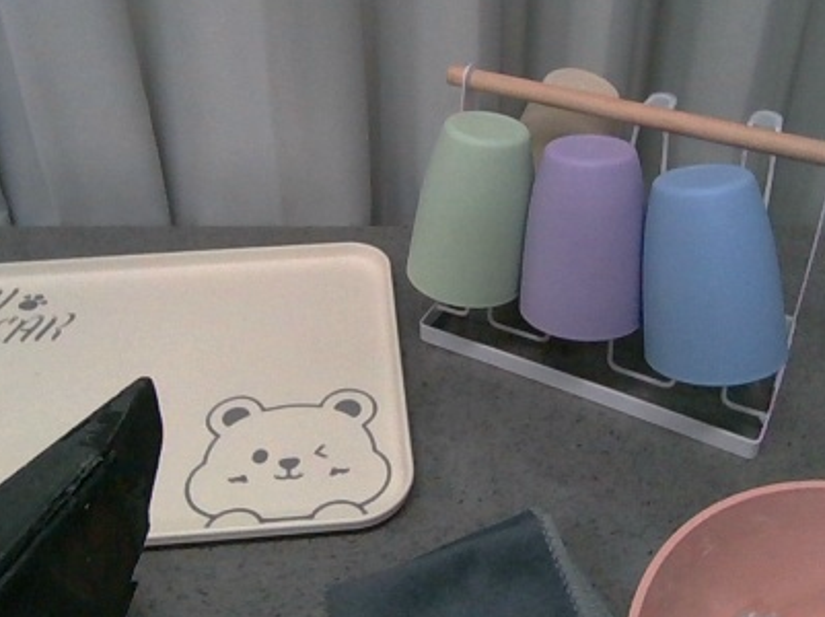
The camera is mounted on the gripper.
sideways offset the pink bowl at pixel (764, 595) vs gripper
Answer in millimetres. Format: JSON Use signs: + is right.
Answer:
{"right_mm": 140}
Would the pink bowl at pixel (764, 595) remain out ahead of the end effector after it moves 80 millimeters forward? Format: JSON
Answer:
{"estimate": true}
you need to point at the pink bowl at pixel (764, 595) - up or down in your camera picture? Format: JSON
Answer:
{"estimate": "down"}
